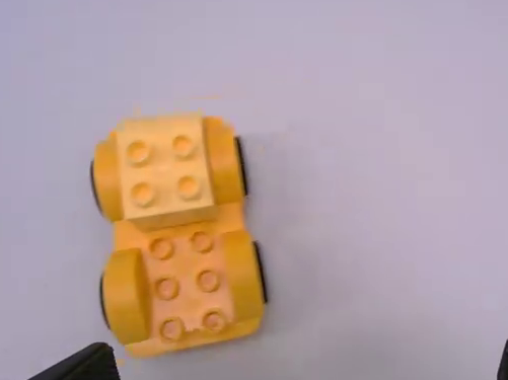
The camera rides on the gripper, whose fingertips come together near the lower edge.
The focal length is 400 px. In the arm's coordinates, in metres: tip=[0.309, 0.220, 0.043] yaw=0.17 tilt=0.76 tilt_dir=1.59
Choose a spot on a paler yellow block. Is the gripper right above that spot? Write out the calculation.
Paler yellow block: at (165, 171)
Where the gripper would land: (281, 353)
Offset right in the image ≈ -0.046 m
Offset up in the image ≈ 0.064 m
Image right, in the arm's axes = (cos(yaw), sin(yaw)) = (cos(0.17), sin(0.17)) = (0.986, 0.169)
Image up, in the arm's axes = (-sin(yaw), cos(yaw)) = (-0.169, 0.986)
Move = offset right × image right + offset up × image up = -0.046 × (0.986, 0.169) + 0.064 × (-0.169, 0.986) = (-0.056, 0.055) m
Goal = tip + move = (0.309, 0.220) + (-0.056, 0.055) = (0.253, 0.275) m
Distance to move = √((-0.056)² + 0.055²) = 0.078 m
Lined up (within 0.02 m)? 0.078 ≥ 0.02, so no
